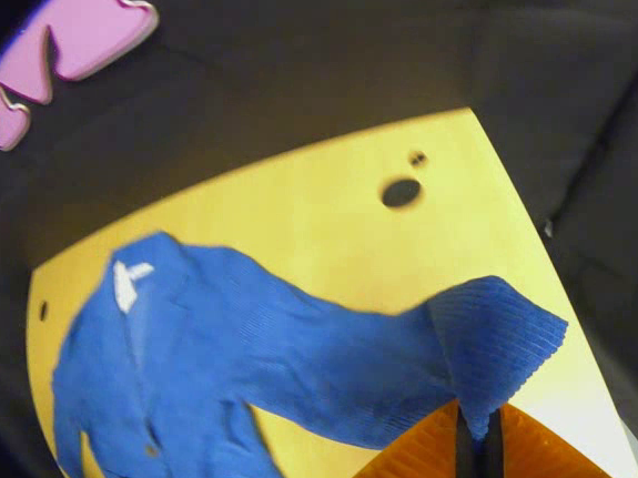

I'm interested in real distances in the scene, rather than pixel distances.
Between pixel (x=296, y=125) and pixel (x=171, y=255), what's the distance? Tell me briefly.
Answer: Around 26.5 cm, point to point.
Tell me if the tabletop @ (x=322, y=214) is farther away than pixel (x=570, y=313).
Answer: yes
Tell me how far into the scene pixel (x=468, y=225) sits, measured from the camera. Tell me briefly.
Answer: Roughly 35.1 cm from the viewpoint.
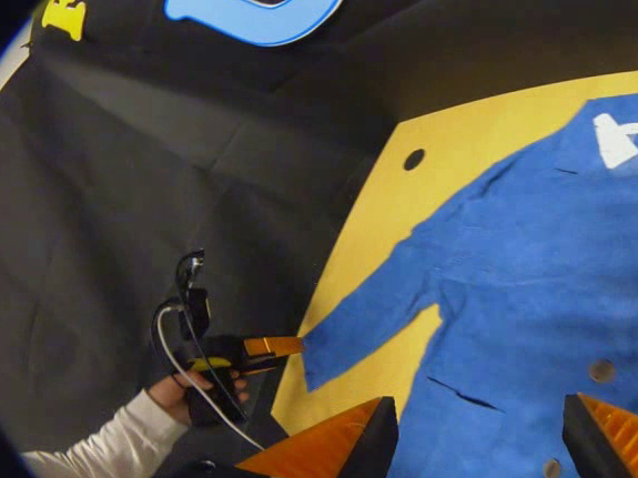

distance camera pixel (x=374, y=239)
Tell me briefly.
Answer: Approximately 61.3 cm.
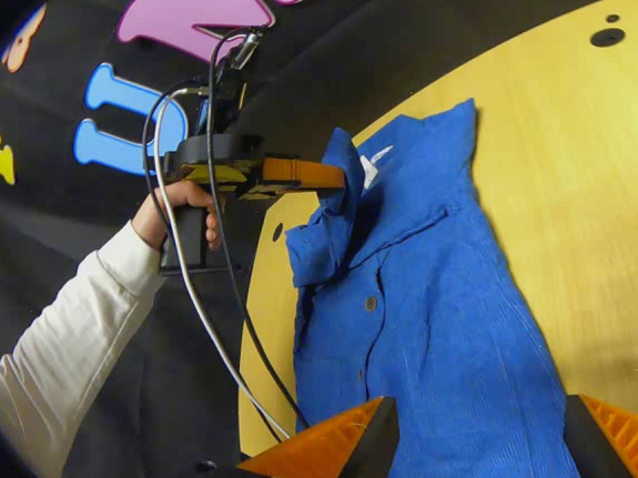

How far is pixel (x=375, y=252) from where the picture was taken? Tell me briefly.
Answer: Around 49.5 cm.
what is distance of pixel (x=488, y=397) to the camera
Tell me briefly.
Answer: Depth: 25.2 cm.
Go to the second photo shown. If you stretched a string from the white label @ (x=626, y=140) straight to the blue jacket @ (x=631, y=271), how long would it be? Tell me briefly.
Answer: ~19.1 cm
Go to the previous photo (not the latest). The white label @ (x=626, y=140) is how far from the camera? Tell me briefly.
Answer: 27.1 cm.
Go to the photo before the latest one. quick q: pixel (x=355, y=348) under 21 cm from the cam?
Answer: no
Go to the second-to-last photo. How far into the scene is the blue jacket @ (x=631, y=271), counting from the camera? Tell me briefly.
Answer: Maybe 21.1 cm.
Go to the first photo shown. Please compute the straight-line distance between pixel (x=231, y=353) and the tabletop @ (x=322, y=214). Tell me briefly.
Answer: approx 21.2 cm
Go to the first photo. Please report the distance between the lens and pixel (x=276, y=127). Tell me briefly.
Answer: Roughly 46.4 cm.
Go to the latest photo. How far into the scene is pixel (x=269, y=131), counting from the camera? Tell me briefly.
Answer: 74.2 cm.
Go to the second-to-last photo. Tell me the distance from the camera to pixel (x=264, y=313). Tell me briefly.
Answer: Roughly 115.4 cm.
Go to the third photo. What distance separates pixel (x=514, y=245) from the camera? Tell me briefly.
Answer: Roughly 30.9 cm from the viewpoint.
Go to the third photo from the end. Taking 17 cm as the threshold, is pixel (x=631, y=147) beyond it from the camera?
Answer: yes
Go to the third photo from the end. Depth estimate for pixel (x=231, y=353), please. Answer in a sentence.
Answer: Pixel (x=231, y=353) sits about 37.1 cm away.
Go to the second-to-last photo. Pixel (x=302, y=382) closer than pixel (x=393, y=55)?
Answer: no
